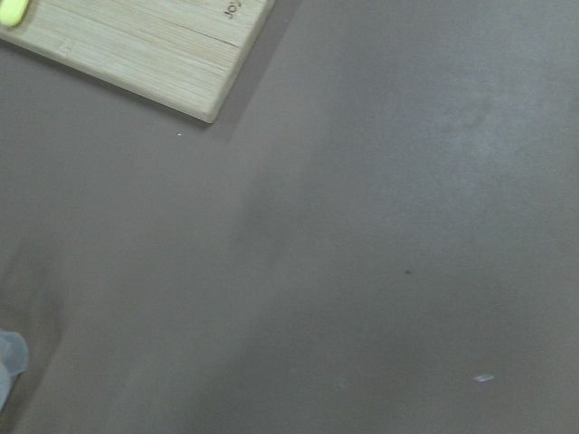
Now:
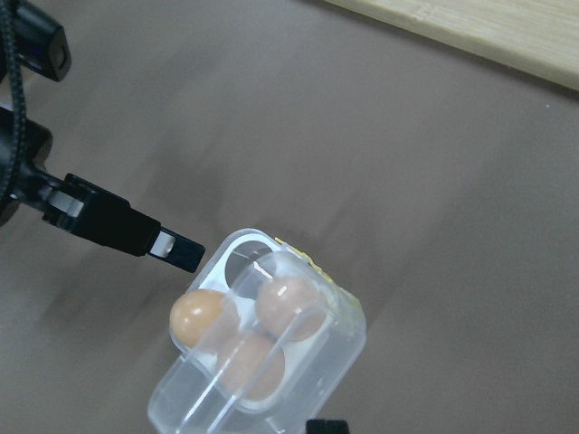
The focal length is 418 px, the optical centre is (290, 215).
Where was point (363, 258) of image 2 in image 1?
[38, 298]
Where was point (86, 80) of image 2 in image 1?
out of view
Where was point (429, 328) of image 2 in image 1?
[98, 350]
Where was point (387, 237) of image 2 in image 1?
[58, 274]
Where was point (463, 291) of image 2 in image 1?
[123, 311]
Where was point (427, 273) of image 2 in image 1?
[93, 301]
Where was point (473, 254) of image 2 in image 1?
[129, 277]
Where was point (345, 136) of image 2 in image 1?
[11, 178]
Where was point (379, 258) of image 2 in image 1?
[52, 295]
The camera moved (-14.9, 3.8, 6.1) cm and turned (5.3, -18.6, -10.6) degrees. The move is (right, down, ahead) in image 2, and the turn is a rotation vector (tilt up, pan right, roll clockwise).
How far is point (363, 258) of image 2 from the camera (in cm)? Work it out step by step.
In image 1: (38, 298)
Lens distortion: small
Corrected for the turn = (38, 298) rotated by (-5.3, 18.6, 10.6) degrees = (182, 294)
Parallax in x = 182 - 363 = -181 px
Pixels from centre = 182 - 290 = -108 px
Depth = (focal length * move right - pixels from centre * move ahead) / parallax = (418 * (-14.9) - (-108) * 6.1) / (-181) = (-6228.2 - (-658.8)) / (-181) = -5569.4 / (-181) = 30.8 cm
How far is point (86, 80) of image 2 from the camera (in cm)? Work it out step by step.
In image 1: out of view, so can't triangulate
Estimated depth ~ 49.6 cm
